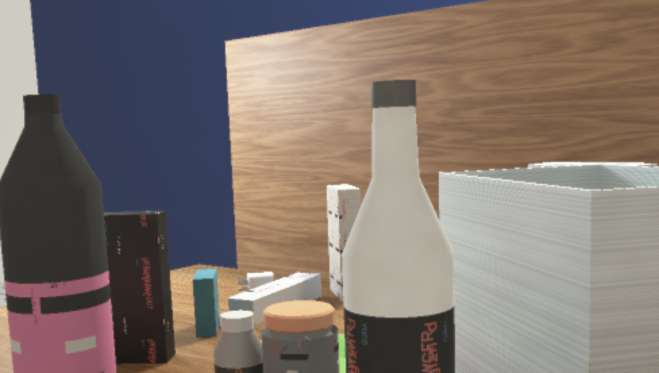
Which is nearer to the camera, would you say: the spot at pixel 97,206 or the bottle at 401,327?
the bottle at 401,327
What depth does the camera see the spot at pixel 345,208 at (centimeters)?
117.4 cm
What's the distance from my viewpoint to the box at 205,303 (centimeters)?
99.7 cm
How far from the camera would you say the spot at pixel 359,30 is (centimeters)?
144.3 cm
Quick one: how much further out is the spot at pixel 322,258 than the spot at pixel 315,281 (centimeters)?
33.5 cm
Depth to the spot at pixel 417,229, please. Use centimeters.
48.3 cm
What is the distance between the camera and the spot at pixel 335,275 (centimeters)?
122.5 cm
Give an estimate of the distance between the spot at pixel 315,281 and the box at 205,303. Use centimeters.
25.6 cm
